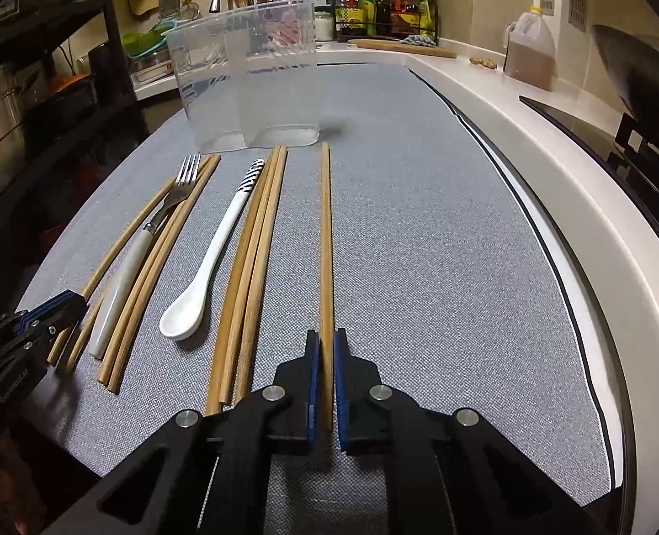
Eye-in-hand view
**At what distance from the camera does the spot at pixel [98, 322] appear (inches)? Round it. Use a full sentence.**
The distance between the lens and the spot at pixel [98, 322] is 5 in.

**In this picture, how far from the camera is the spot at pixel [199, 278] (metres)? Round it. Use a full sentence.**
The spot at pixel [199, 278] appears at a camera distance of 0.15 m.

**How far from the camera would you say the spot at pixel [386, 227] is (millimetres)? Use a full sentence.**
The depth of the spot at pixel [386, 227] is 180 mm.

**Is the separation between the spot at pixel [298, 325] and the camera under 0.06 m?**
no

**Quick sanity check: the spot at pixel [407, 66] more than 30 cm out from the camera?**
yes

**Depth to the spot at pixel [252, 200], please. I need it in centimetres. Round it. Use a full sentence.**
The z-distance from the camera to the spot at pixel [252, 200] is 20 cm.

